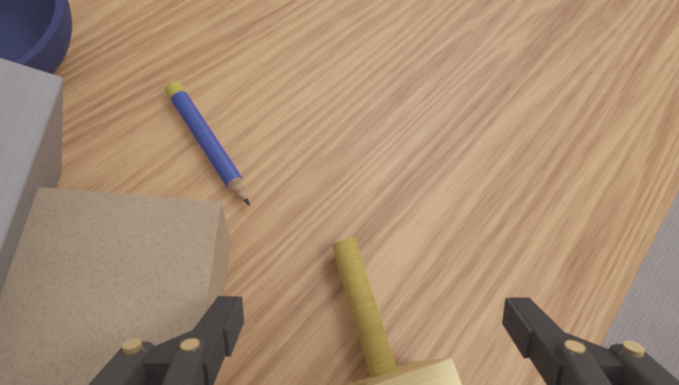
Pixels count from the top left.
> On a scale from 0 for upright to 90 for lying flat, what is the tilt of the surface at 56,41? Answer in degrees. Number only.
3
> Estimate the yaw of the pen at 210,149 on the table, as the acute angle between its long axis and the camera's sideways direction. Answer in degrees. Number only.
55
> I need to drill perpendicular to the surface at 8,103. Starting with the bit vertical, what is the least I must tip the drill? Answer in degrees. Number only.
22
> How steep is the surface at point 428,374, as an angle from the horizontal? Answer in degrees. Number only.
0
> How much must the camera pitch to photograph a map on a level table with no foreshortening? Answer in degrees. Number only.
26
